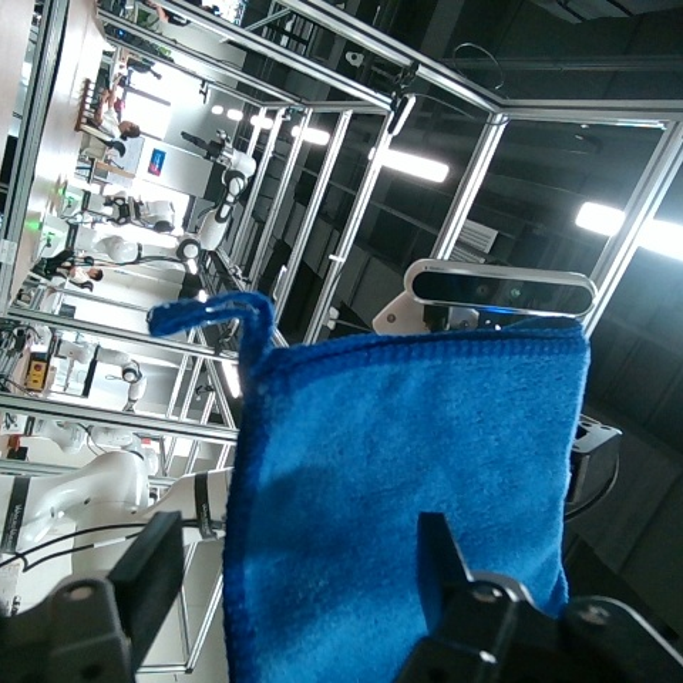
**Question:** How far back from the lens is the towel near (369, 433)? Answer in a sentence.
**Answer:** Seen from the camera, the towel near (369, 433) lies at a depth of 14.7 centimeters.

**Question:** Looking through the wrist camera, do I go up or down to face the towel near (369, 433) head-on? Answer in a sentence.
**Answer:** To face the towel near (369, 433) head-on, the arm should shift in its camera frame up.

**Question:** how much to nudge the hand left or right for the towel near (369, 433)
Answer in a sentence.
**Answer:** Relative to the jaws, the side-to-side position of the towel near (369, 433) is 2.0 centimeters to the right.

